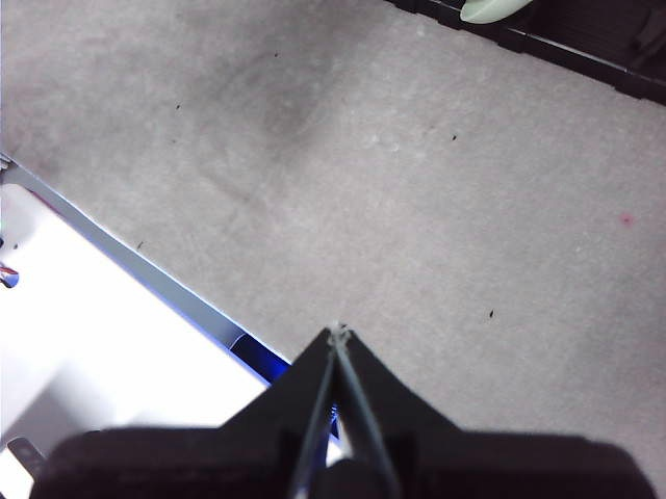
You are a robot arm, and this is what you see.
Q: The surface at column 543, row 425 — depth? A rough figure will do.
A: ~359 mm
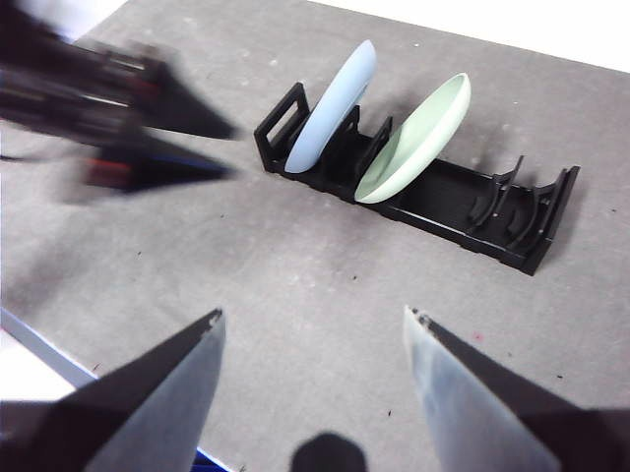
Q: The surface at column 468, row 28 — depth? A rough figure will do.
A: ~790 mm
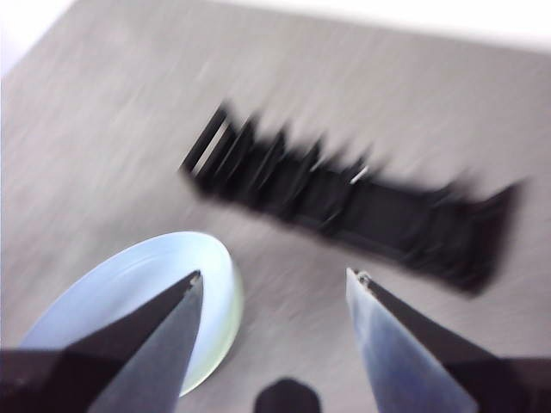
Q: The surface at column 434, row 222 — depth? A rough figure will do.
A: ~484 mm
